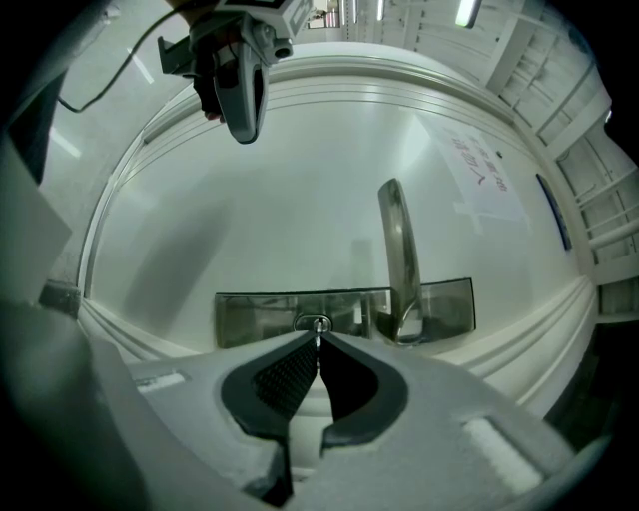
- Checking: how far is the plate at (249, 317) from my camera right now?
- 14.9 cm
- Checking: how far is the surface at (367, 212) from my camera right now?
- 18.1 cm
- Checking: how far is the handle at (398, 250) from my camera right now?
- 10.0 cm
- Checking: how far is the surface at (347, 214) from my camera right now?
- 18.2 cm
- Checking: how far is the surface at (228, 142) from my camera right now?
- 25.4 cm
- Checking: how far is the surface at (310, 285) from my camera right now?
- 16.2 cm
